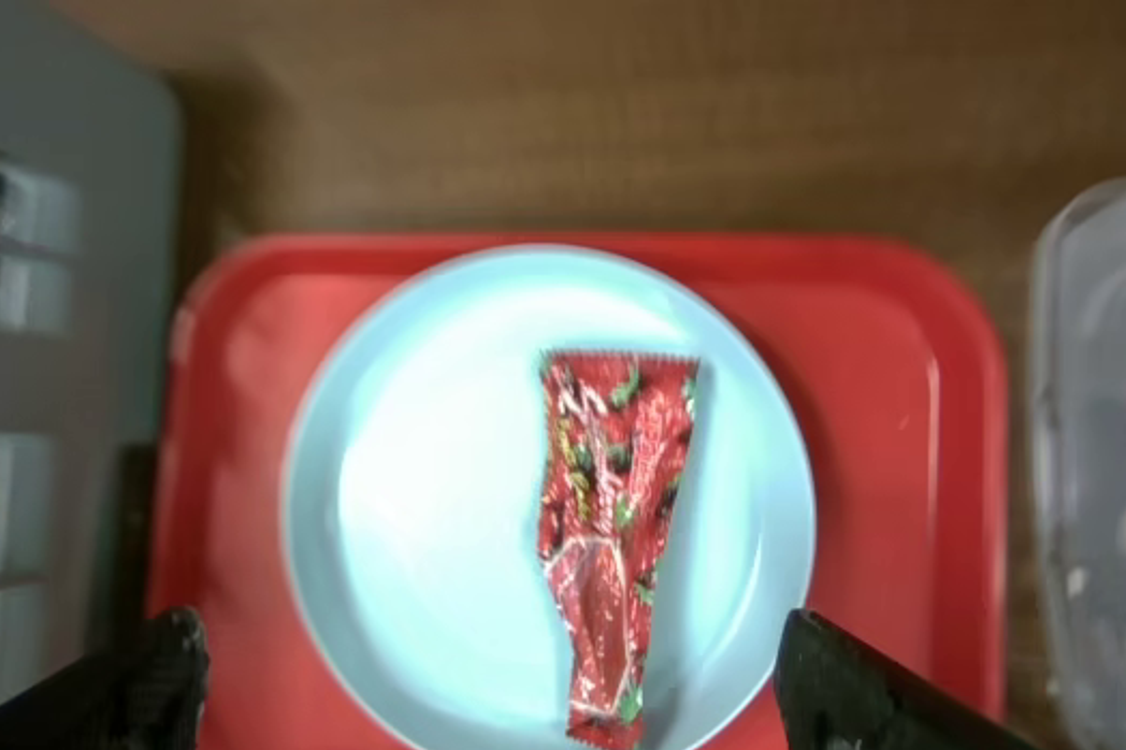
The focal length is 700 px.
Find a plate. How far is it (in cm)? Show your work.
Position in the image: (413, 471)
Opposite edges: (282, 509), (813, 509)
Size in pixels = 813 − 282 = 531 px
Actual size ≈ 18.5 cm
Distance = focal length × actual size ÷ size in pixels = 700 × 18.5 ÷ 531 = 24.4 cm
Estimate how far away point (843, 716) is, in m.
0.077
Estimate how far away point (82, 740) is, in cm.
6.7
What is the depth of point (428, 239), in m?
0.267
